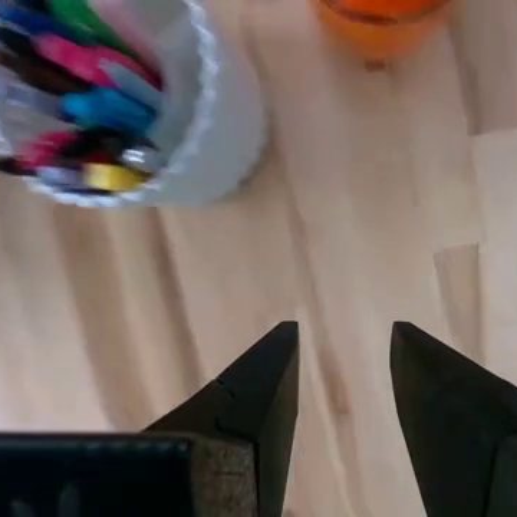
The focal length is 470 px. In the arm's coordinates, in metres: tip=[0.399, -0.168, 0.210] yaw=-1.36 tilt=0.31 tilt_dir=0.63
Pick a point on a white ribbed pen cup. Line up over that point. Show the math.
White ribbed pen cup: at (92, 101)
Where the gripper would land: (366, 269)
Offset right in the image ≈ -0.099 m
Offset up in the image ≈ 0.076 m
Image right, in the arm's axes = (cos(yaw), sin(yaw)) = (cos(-1.36), sin(-1.36)) = (0.209, -0.978)
Image up, in the arm's axes = (-sin(yaw), cos(yaw)) = (0.978, 0.209)
Move = offset right × image right + offset up × image up = -0.099 × (0.209, -0.978) + 0.076 × (0.978, 0.209) = (0.054, 0.113) m
Goal = tip + move = (0.399, -0.168) + (0.054, 0.113) = (0.453, -0.055) m
Distance to move = √(0.054² + 0.113²) = 0.125 m
Lined up before the move (within 0.02 m)? 0.125 ≥ 0.02, so no
